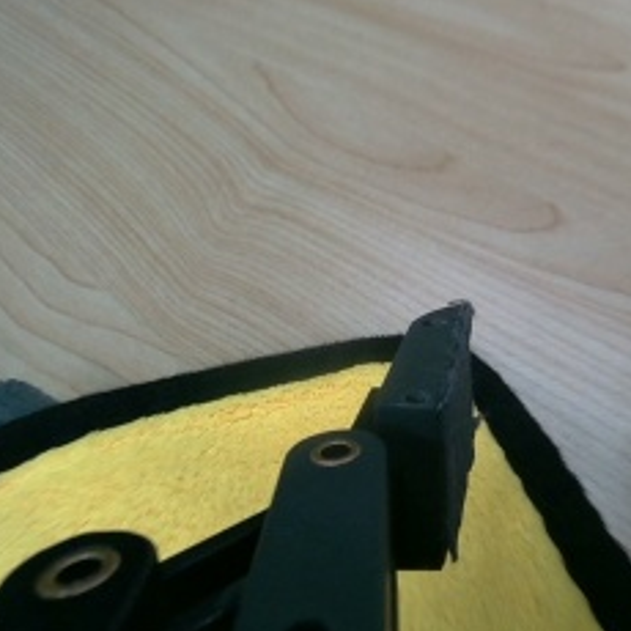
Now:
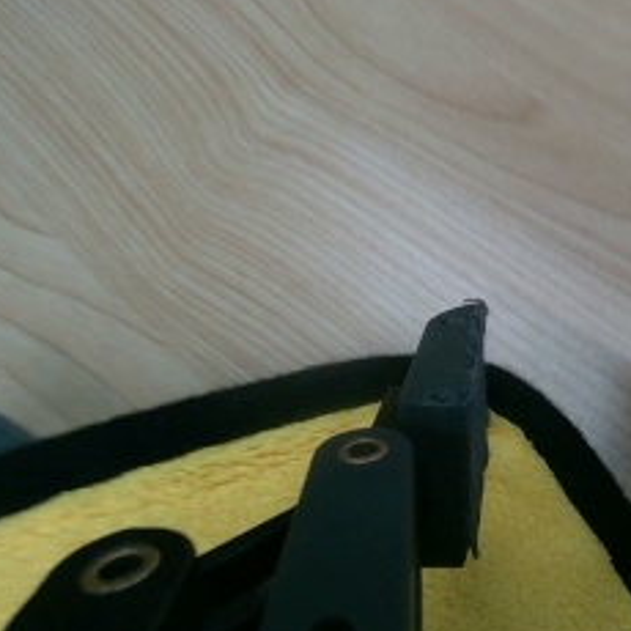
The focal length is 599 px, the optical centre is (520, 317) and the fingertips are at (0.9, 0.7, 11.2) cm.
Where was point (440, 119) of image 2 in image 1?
[379, 176]
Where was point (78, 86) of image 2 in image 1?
[121, 184]
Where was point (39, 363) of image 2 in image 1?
[91, 377]
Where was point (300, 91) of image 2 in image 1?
[278, 169]
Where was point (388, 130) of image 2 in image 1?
[340, 188]
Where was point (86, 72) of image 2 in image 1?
[127, 174]
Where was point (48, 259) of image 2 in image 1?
[98, 306]
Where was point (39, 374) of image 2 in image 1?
[90, 385]
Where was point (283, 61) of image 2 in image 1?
[266, 149]
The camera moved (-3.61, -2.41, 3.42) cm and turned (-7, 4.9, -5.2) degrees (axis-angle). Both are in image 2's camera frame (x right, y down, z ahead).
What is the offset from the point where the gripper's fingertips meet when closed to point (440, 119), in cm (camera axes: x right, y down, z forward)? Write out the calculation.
Match in image 1: (379, 176)
Lens distortion: small
Without the rotation = (379, 176) rotated by (7, -4.9, 5.2) degrees = (335, 76)
Shift in x = 335 - 440 = -105 px
Pixels from centre = 335 - 520 = -185 px
Depth = (focal length × move right - pixels from centre × move ahead) / shift = (599 × (-3.61) - (-185) × 3.42) / (-105) = (-2162.39 - (-632.7)) / (-105) = -1529.69 / (-105) = 14.6 cm
Right of the camera = (x - centre x) × depth / focal length = (440 - 520) × 14.6 / 599 = -1.9 cm
Down from the camera = (y - centre y) × depth / focal length = (119 - 317) × 14.6 / 599 = -4.8 cm
Offset = (right, down, depth) - fingertips = (-1.9, -4.8, 14.6) - (0.9, 0.7, 11.2) = (-2.8, -5.5, 3.4) cm
Between the fingers? no
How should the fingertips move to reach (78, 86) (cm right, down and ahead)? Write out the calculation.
Match in image 1: (121, 184)
Lens distortion: small
Without the rotation = (121, 184) rotated by (7, -4.9, 5.2) degrees = (43, 50)
Shift in y = 50 - 86 = -36 px
Pixels from centre = 50 - 317 = -267 px
Depth = (focal length × move down - pixels from centre × move ahead) / shift = (599 × (-2.41) - (-267) × 3.42) / (-36) = (-1443.59 - (-913.14)) / (-36) = -530.45 / (-36) = 14.7 cm
Right of the camera = (x - centre x) × depth / focal length = (78 - 520) × 14.7 / 599 = -10.8 cm
Down from the camera = (y - centre y) × depth / focal length = (86 - 317) × 14.7 / 599 = -5.7 cm
Offset = (right, down, depth) - fingertips = (-10.8, -5.7, 14.7) - (0.9, 0.7, 11.2) = (-11.7, -6.4, 3.5) cm
Between the fingers? no
